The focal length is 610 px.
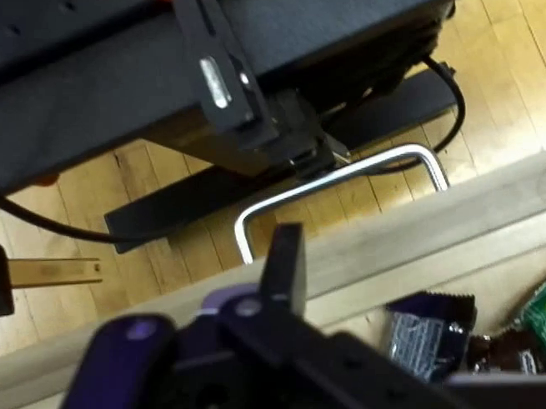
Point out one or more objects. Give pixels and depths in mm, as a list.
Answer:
- brown wrapper (508, 354): 285 mm
- dark purple wrapped bar (429, 332): 293 mm

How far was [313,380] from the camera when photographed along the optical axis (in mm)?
90

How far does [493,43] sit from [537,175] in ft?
2.86

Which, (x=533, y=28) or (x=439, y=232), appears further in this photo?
(x=533, y=28)

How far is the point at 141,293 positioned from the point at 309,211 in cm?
32.6

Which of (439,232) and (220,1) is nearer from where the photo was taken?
(439,232)

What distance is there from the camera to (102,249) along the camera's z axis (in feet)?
3.68

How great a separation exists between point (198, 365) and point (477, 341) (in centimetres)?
22.7

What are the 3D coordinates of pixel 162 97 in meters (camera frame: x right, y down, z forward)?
(-0.046, -0.046, 0.268)

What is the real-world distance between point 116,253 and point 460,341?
35.53 inches

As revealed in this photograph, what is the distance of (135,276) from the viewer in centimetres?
110.7

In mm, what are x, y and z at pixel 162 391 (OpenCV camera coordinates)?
(-18, 31, 107)

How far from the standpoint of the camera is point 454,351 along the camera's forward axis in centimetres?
29.1

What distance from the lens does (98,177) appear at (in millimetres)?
1138

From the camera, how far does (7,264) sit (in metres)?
0.38

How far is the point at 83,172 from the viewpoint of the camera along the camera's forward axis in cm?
114.6

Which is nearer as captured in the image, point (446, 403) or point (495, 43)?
point (446, 403)

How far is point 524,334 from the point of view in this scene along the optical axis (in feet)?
0.95
